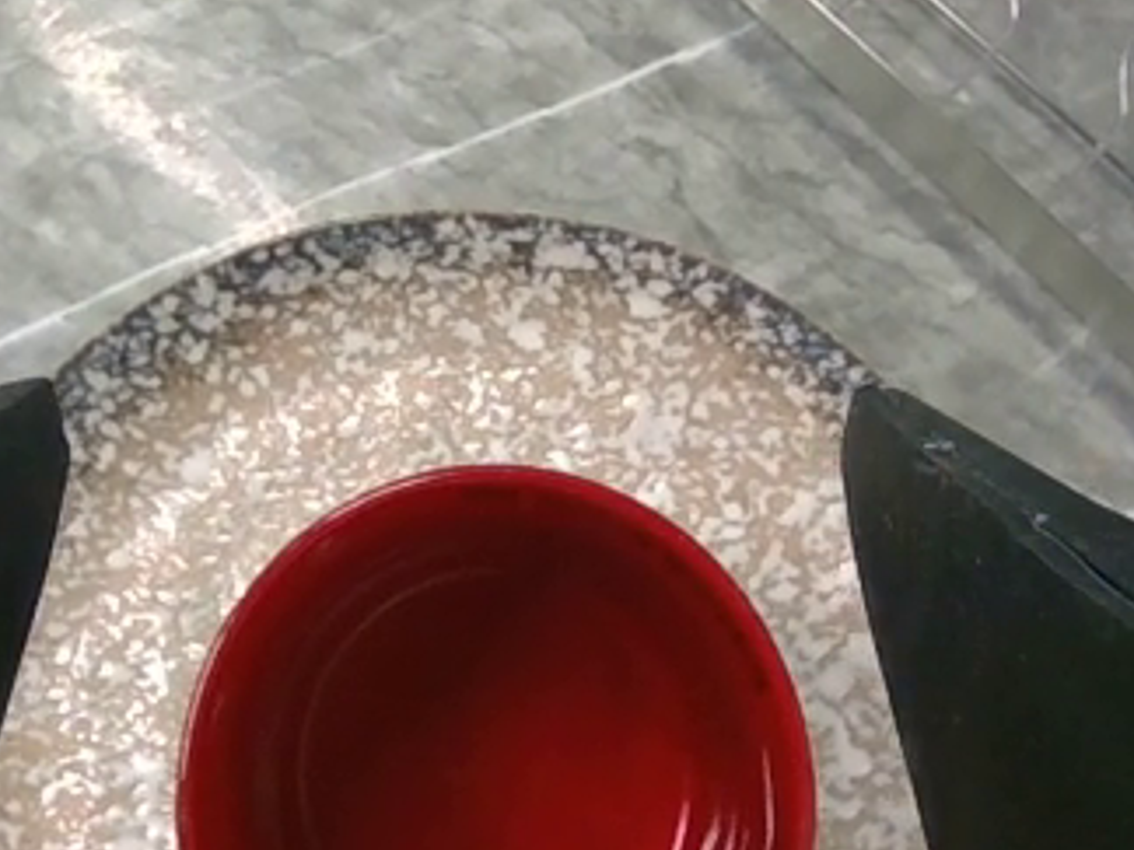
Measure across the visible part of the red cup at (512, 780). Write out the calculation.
Physical size ≈ 10.1 cm
Opposite edges: (180, 780), (813, 780)
Apparent size = 813 − 180 = 633 px
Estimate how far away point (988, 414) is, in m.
0.362
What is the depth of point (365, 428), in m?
0.353
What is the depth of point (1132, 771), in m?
0.082
